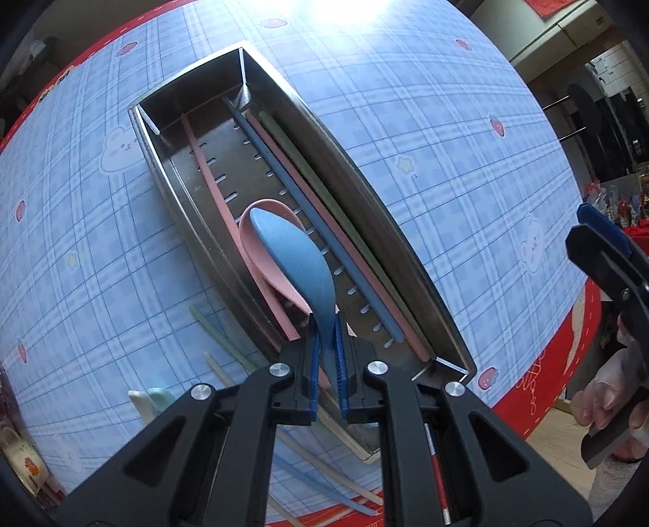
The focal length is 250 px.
Q: what is distance between point (328, 471) and point (161, 157)
Answer in mm. A rough figure will do. Reply in plain English.
A: As the crow flies, point (328, 471) to point (161, 157) is 268 mm.
Q: Give the 3D distance separating point (190, 355) and point (195, 147). Answer in mm. A rough figure will do. Reply in plain English.
A: The actual distance between point (190, 355) and point (195, 147) is close to 149 mm.
Q: Quick one: depth of point (190, 355), in mm? A rough figure will do. Reply in plain English.
A: The depth at point (190, 355) is 147 mm.
Q: Find the distance between point (328, 471) and the camera. Answer in mm. A rough figure will do. Reply in plain English.
A: As far as I can tell, point (328, 471) is 156 mm from the camera.
Q: Straight-line distance, point (222, 311) to point (251, 82), in mm? A rough figure will do. Reply in plain English.
A: The Euclidean distance from point (222, 311) to point (251, 82) measures 173 mm.
Q: Estimate depth: point (222, 311). Answer in mm. A rough figure will do. Reply in plain English.
A: The camera sees point (222, 311) at a depth of 153 mm.
Q: Please tell me the depth of point (251, 82) as seen from the camera. Answer in mm. A rough figure will do. Reply in plain English.
A: Point (251, 82) sits 152 mm from the camera.
